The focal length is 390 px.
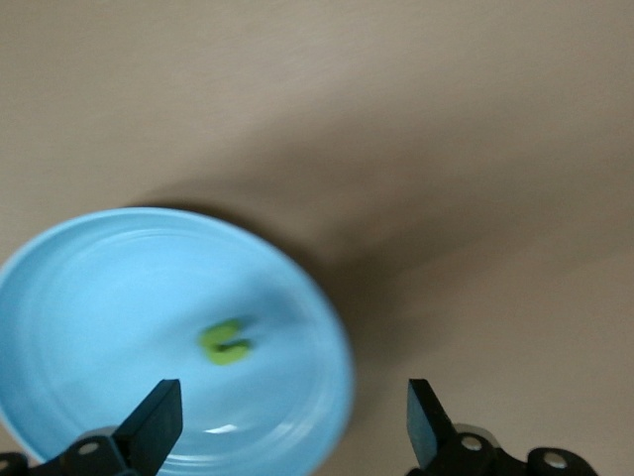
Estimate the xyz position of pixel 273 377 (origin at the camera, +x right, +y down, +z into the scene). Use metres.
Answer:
(-0.028, 0.080, 0.229)

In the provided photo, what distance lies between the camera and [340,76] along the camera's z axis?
184mm

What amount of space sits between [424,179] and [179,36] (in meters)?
0.14

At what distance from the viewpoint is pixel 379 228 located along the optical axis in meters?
0.21

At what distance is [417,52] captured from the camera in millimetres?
180

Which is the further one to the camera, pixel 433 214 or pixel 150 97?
pixel 433 214

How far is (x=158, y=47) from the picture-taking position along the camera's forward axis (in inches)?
7.03

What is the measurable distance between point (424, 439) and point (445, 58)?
16.4 centimetres

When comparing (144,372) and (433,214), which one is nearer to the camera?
(433,214)

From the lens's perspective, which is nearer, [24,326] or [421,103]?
[421,103]

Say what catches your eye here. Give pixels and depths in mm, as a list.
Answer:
- blue plate (298, 288): 198 mm

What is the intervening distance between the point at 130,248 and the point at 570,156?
23.5 centimetres

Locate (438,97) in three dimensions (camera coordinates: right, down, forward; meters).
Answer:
(0.058, -0.071, 0.187)

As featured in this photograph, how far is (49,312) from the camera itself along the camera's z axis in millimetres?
213

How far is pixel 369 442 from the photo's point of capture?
0.25 metres

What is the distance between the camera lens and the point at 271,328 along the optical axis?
21.8 cm

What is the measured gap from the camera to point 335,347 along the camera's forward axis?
8.05 inches

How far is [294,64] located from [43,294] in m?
0.18
